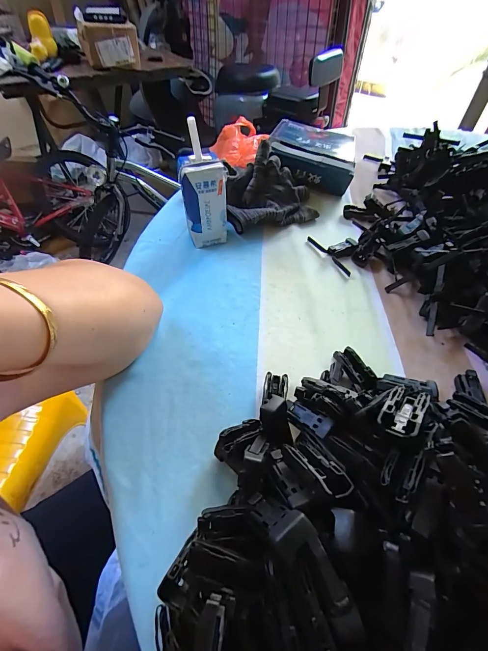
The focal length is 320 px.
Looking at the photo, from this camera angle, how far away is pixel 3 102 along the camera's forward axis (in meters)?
2.010

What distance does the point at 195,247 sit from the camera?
0.425m

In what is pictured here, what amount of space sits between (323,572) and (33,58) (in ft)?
6.010

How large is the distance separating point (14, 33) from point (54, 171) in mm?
1012

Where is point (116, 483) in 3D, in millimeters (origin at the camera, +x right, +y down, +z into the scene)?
(-95, 118, 237)

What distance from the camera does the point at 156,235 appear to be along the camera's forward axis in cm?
43.5

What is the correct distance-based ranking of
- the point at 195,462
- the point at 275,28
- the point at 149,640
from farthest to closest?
1. the point at 275,28
2. the point at 195,462
3. the point at 149,640

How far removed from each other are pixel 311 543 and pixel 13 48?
73.61 inches

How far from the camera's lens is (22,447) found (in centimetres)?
65.5

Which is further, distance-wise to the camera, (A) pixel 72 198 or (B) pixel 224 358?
(A) pixel 72 198

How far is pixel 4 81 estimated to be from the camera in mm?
1111

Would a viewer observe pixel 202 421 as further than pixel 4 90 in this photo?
No

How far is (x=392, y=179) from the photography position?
1.753 ft

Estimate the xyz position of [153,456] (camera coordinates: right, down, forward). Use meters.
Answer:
(-0.072, 0.103, 0.251)

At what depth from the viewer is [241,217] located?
42.8 centimetres

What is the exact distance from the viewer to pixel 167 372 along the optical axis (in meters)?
0.300

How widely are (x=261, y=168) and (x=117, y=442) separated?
0.380 meters

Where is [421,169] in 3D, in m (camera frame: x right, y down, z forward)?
(0.286, -0.251, 0.511)

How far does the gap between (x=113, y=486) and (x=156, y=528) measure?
4.5 cm

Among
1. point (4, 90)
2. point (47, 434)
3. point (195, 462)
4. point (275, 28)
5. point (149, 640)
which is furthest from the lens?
point (275, 28)

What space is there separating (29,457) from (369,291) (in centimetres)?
72.7

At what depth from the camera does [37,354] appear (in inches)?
6.31

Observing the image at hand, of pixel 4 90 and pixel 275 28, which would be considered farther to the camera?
pixel 275 28
